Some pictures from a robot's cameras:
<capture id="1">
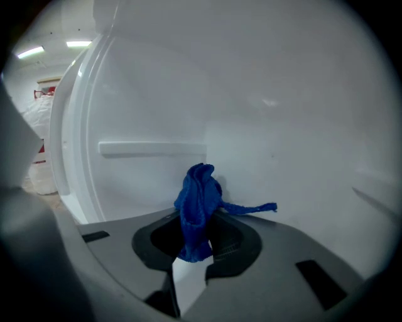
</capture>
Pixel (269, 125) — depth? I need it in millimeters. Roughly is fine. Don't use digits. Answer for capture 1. ninety-one millimetres
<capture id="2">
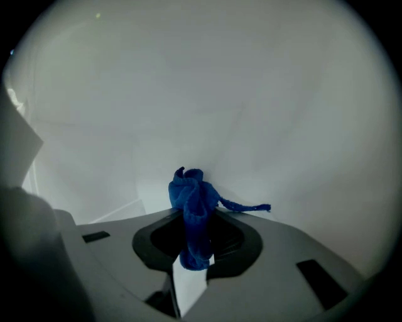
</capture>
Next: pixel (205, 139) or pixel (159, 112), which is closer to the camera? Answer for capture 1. pixel (159, 112)
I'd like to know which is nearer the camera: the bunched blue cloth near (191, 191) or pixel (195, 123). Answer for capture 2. the bunched blue cloth near (191, 191)
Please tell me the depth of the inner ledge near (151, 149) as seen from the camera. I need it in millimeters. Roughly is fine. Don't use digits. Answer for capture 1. one hundred eleven millimetres
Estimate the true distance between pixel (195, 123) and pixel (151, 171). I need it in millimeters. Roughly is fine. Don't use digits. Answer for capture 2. one hundred seven millimetres
